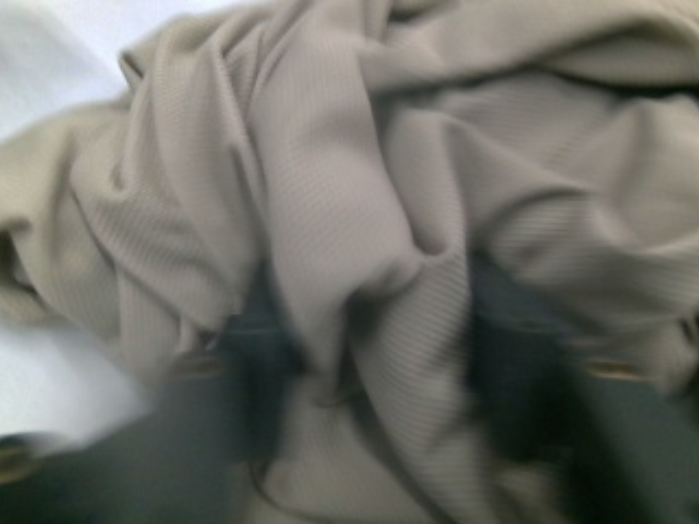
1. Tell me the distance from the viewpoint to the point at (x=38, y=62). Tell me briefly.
Its depth is about 150 mm.
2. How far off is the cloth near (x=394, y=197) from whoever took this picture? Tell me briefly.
Somewhere near 74 mm.
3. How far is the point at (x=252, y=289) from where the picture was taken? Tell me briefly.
Roughly 77 mm.
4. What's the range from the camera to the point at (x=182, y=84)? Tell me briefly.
The depth is 83 mm.
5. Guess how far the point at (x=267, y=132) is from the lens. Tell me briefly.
Close to 74 mm.
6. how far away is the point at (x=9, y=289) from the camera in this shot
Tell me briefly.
Its depth is about 86 mm.
